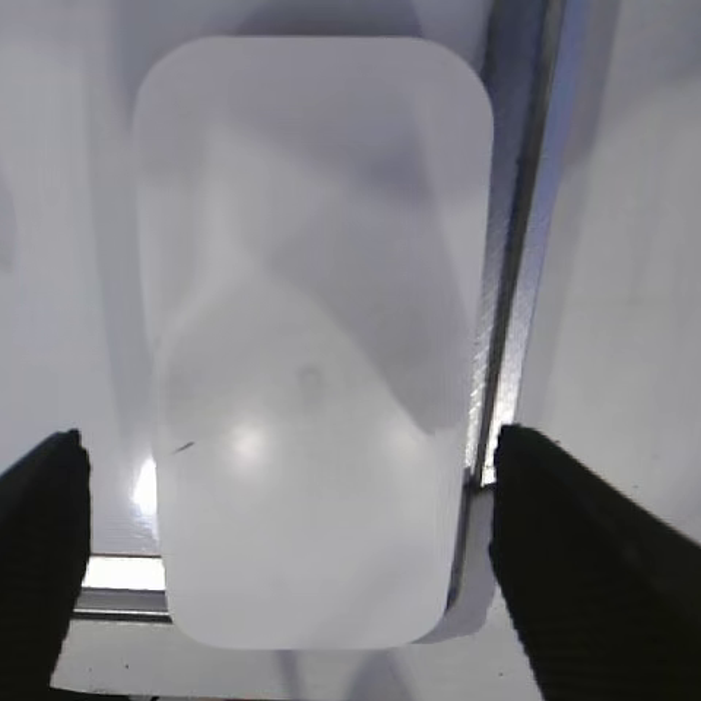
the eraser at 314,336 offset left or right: 0.5 cm to the right
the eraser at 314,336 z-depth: 12.9 cm
